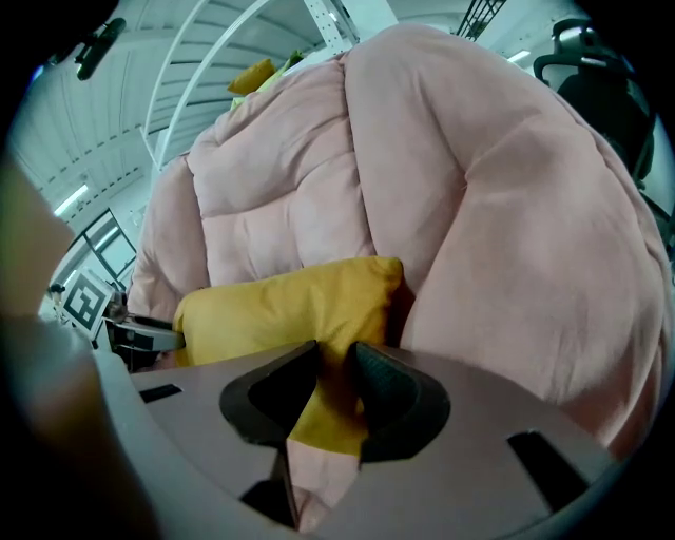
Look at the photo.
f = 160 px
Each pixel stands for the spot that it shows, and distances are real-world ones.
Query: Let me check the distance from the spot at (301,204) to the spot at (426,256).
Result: 180 millimetres
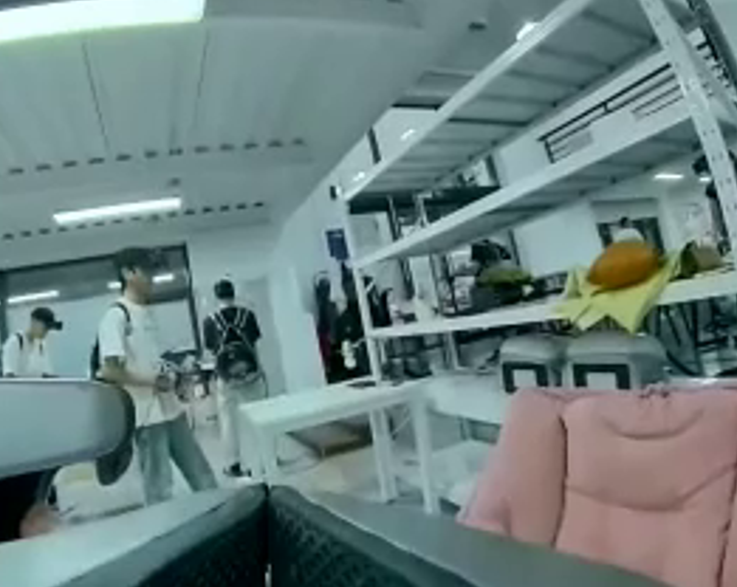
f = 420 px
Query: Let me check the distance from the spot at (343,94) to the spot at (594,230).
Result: 5332 millimetres
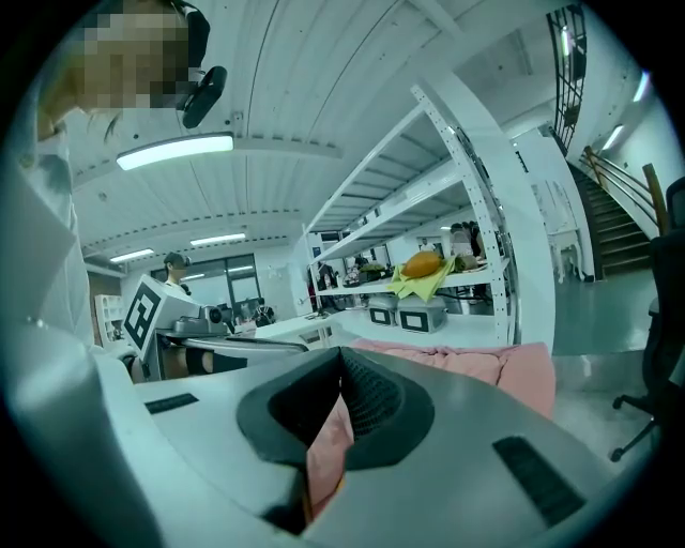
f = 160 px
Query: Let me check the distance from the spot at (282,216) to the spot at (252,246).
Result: 1569 millimetres
